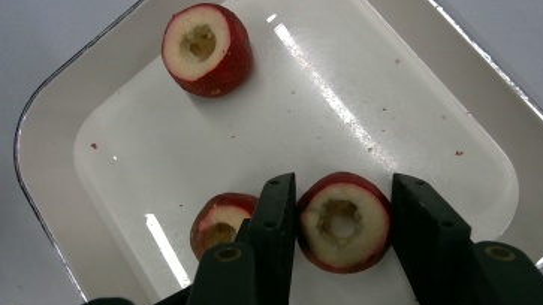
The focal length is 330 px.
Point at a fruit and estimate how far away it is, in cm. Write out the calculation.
Location: (205, 50)
Opposite edges: (162, 50), (250, 50)
Size in the image = 250 - 162 = 88 px
Actual size ≈ 3.0 cm
Depth = focal length * actual size / size in the image = 330 * 3.0 / 88 = 11.2 cm
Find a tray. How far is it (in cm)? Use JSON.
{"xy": [376, 97], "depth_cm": 11.6}
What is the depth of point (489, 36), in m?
0.12
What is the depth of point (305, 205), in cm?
8.5
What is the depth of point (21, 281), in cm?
13.5
